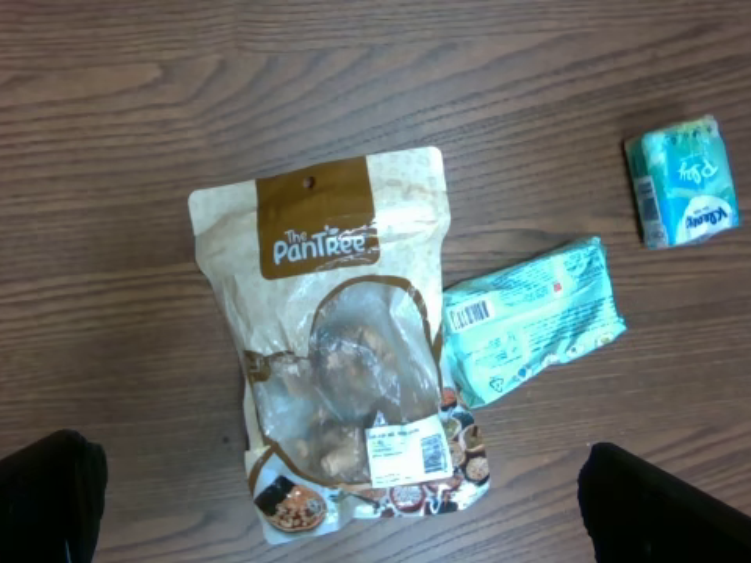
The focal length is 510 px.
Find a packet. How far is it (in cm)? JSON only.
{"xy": [318, 236], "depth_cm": 29.0}
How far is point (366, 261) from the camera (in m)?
0.292
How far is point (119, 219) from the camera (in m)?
0.311
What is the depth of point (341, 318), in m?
0.299
